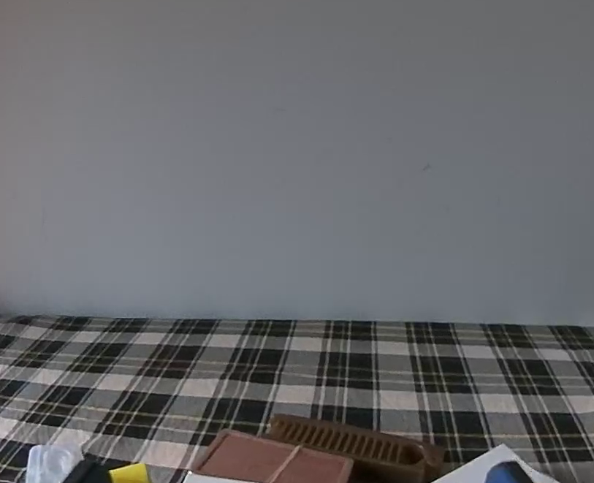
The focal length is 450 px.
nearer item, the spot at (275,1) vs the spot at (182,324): spot at (275,1)
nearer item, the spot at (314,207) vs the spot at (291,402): spot at (291,402)
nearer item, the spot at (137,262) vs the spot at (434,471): spot at (434,471)
